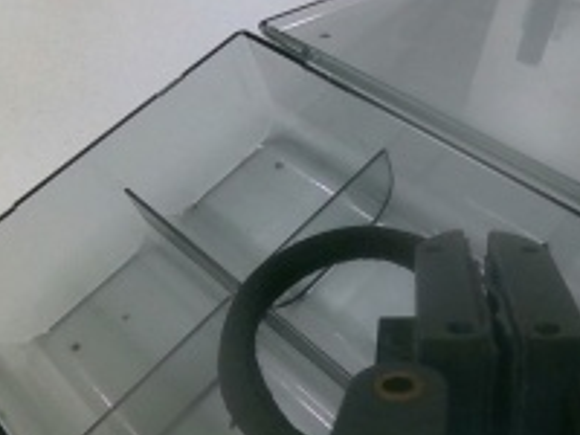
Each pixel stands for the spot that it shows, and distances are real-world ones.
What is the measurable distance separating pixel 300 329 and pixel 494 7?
0.153m

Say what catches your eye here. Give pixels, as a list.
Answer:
- black ring (271, 334)

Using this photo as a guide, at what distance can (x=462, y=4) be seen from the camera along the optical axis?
0.254m

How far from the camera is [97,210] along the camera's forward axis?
0.686ft

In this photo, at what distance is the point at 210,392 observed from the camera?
0.188m

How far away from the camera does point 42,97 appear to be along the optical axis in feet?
0.980

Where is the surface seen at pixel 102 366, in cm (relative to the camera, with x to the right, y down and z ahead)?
(-5.6, 4.6, 20.6)

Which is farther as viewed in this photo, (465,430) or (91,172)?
(91,172)

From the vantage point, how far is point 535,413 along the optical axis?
0.230 feet

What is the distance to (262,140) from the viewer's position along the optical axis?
0.240 meters

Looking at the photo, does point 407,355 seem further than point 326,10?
No

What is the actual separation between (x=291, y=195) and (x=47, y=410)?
98 millimetres

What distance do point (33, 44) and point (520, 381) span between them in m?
0.308

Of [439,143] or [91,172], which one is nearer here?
[439,143]

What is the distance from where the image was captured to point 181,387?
191 mm

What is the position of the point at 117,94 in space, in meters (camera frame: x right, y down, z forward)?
(-0.069, -0.051, 0.285)

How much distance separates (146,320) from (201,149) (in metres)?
0.059

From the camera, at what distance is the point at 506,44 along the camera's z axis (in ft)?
0.767
